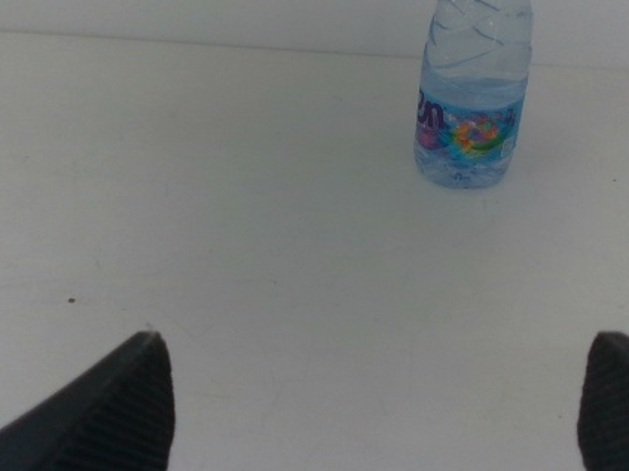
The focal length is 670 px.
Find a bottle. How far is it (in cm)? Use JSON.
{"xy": [476, 61], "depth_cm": 39.0}
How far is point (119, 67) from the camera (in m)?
0.57
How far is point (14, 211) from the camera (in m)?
0.40
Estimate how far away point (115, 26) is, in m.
0.63
